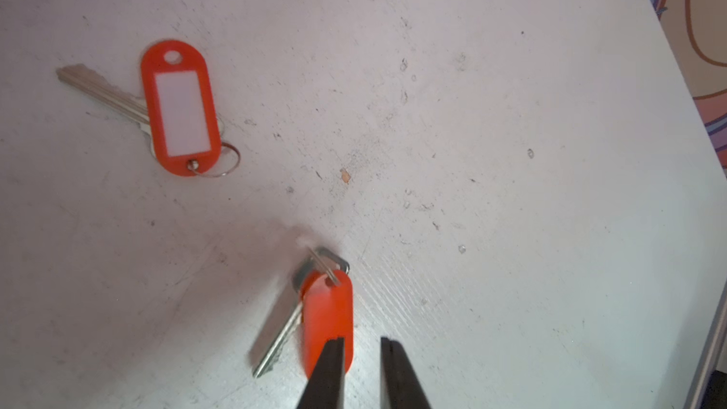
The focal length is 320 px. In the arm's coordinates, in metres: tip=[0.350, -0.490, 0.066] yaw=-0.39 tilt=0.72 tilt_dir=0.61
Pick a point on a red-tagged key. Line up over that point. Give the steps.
Red-tagged key: pixel (328, 300)
Where the gripper would land: (319, 322)
Offset right in the image: about 0.004 m
Offset up in the image: about 0.007 m
Image right, in the arm's axes = (cos(yaw), sin(yaw)) = (cos(-0.39), sin(-0.39)) = (0.925, -0.380)
Image up, in the arm's axes = (-sin(yaw), cos(yaw)) = (0.380, 0.925)
Move = offset right * image right + offset up * image up = 0.004 * (0.925, -0.380) + 0.007 * (0.380, 0.925) = (0.006, 0.005) m
Goal = tip + move = (0.350, -0.490) + (0.006, 0.005) = (0.356, -0.485) m
Distance to move = sqrt(0.006^2 + 0.005^2) = 0.008 m
Already lined up (within 0.02 m)? 0.008 < 0.02, so yes
